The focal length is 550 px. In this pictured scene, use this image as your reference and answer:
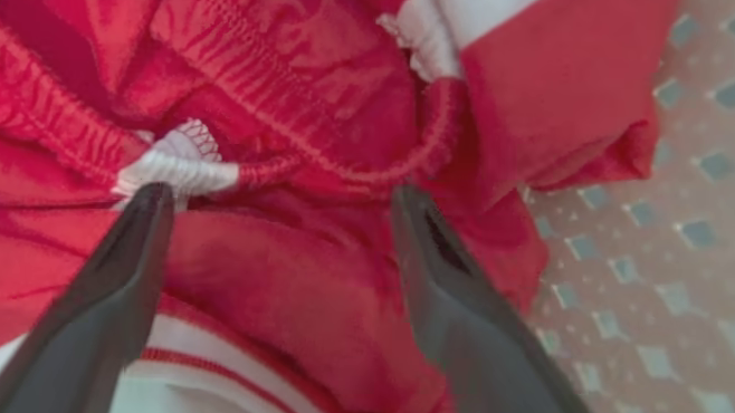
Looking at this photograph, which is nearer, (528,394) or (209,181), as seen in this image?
(528,394)

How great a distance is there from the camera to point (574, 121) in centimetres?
13.0

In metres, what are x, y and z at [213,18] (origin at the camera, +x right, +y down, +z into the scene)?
(-0.034, -0.042, 0.116)

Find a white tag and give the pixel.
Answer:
(178, 171)

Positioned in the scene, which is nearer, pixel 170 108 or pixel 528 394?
pixel 528 394

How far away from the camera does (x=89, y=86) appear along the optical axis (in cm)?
11.3

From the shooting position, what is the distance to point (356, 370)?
13.4cm

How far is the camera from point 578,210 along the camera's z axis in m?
0.164

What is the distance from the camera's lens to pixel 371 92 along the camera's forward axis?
0.428 ft

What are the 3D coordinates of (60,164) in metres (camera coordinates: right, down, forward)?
(-0.069, -0.009, 0.114)

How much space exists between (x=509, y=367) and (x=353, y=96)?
0.073 m

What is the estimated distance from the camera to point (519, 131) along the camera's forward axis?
0.433 ft

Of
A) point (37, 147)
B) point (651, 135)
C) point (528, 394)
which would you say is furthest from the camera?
point (651, 135)

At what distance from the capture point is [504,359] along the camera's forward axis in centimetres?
7.8

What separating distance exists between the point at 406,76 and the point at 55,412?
0.340 feet

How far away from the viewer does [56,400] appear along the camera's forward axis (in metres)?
0.061
